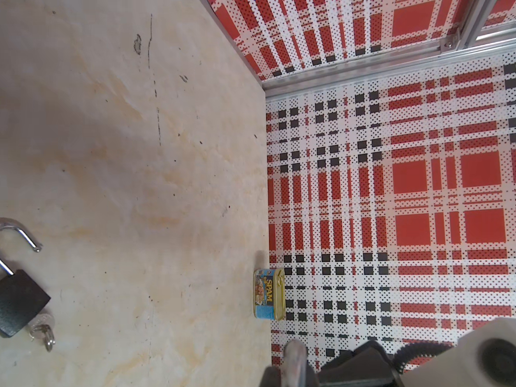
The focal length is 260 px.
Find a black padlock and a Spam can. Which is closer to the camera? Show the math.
Black padlock: pixel (8, 306), depth: about 17.1 cm
Spam can: pixel (268, 278), depth: about 53.6 cm
Compare the depths: 17.1 < 53.6
Closer to the camera: black padlock
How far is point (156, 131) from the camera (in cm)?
31.2
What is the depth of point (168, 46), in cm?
33.6
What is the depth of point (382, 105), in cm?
63.3
